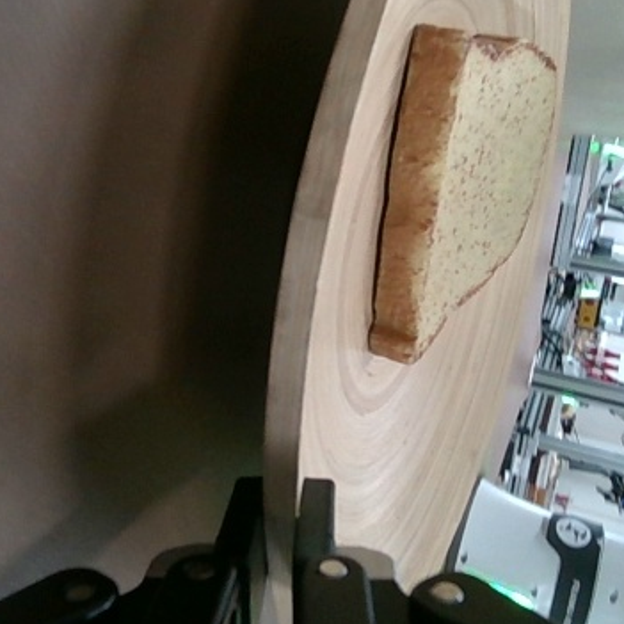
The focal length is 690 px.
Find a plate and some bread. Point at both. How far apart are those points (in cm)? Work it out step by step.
Plate: at (356, 420), depth ≈ 23.1 cm
Bread: at (454, 189), depth ≈ 21.6 cm
Offset in the image plane ≈ 8.1 cm
Depth offset = 23.1 − 21.6 = 1.5 cm
Straight-line distance = √(offset in the image plane² + depth offset²) = √(8.1² + 1.5²) = 8.2 cm
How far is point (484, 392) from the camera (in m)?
0.383
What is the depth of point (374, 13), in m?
0.132
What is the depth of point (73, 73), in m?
0.113
